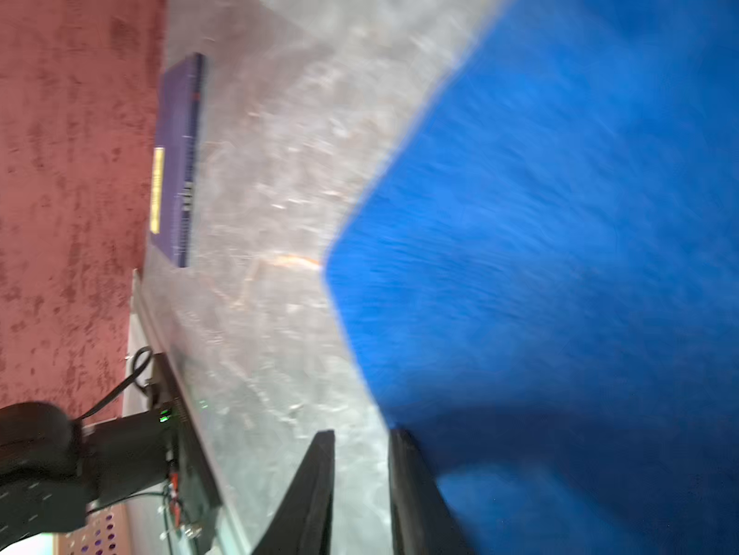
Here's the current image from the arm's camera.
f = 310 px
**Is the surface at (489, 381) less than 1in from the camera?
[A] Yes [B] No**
B

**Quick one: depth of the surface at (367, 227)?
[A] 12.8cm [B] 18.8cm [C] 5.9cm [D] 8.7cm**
A

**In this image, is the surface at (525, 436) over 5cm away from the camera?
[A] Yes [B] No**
A

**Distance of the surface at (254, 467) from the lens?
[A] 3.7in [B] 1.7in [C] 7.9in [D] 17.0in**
C

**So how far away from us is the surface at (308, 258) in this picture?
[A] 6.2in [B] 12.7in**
A

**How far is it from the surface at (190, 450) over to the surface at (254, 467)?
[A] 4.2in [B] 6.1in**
A

